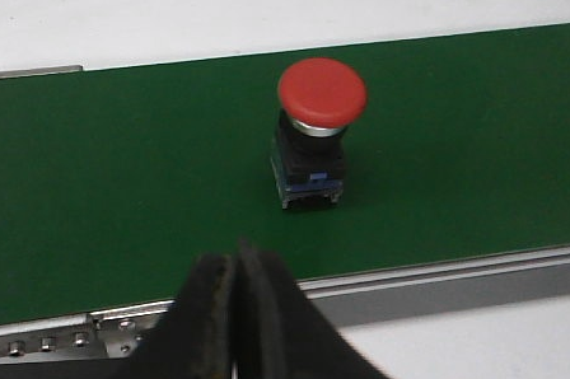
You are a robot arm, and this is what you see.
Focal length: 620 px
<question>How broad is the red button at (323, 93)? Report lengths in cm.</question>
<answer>approx. 3.7 centimeters</answer>
